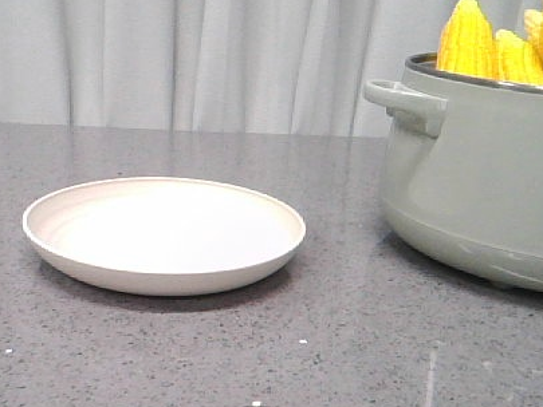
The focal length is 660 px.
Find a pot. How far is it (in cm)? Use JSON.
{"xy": [532, 188], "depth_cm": 39.9}
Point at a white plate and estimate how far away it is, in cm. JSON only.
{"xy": [152, 236], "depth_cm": 49.5}
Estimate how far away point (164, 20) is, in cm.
81.9
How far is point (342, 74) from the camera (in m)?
0.870
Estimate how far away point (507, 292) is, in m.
0.452
